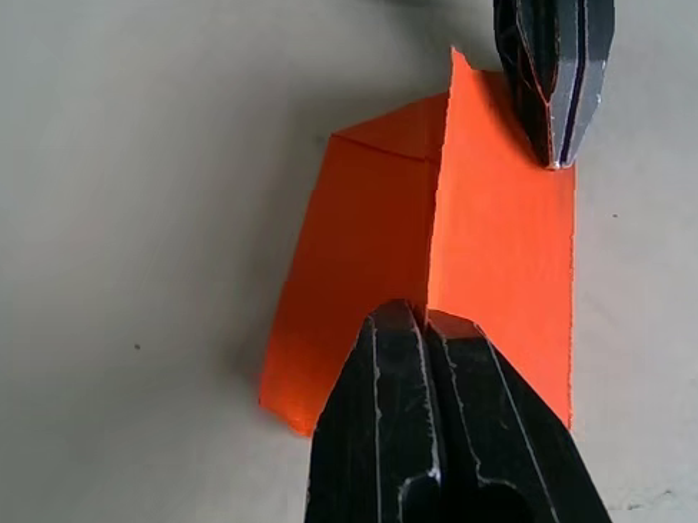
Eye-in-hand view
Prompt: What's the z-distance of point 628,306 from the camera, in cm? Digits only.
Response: 15.2

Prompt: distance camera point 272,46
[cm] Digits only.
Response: 17.5

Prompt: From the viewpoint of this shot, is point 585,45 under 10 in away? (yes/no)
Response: yes

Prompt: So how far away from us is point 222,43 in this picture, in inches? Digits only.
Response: 6.8

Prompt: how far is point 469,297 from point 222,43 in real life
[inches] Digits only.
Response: 4.3

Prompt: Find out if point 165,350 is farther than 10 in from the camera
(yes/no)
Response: no

